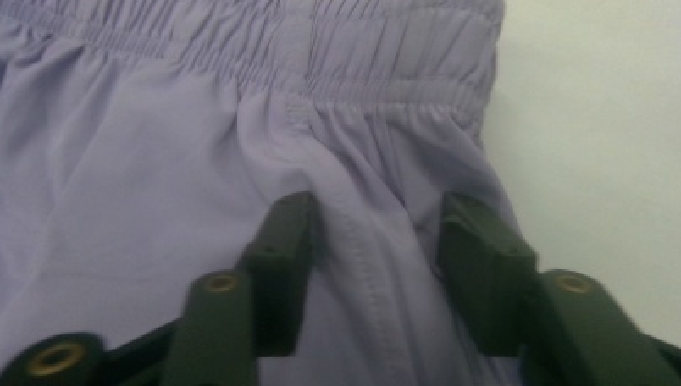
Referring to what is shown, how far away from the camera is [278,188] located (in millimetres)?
108

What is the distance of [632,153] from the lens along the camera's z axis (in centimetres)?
12.5

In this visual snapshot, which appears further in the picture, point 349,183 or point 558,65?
point 558,65

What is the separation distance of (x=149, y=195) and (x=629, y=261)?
161mm

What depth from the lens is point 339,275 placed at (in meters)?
0.10

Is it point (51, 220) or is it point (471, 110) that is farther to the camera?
point (51, 220)

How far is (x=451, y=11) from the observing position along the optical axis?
4.05 inches

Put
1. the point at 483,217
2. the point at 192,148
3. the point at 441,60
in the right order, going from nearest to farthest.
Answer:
the point at 483,217
the point at 441,60
the point at 192,148

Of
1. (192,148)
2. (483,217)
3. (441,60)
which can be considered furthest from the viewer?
(192,148)

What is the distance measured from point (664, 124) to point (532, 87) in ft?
0.15

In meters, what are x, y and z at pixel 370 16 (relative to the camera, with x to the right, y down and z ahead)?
(0.009, -0.056, 0.116)

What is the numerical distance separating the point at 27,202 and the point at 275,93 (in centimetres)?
11.3

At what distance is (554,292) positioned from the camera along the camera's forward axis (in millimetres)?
62

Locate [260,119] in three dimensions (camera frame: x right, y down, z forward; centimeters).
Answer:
(-2.7, -2.5, 12.6)

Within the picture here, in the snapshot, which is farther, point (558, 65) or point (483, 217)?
point (558, 65)

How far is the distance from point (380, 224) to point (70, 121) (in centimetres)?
14.1

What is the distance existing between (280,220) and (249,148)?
4.2 cm

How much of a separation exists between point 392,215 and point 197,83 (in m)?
0.09

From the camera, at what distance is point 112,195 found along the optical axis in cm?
13.5

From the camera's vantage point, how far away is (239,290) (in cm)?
6.5

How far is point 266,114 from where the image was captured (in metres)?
0.13

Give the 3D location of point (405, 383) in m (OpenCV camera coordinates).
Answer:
(0.016, 0.046, 0.088)

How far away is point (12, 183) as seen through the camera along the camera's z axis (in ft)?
0.51
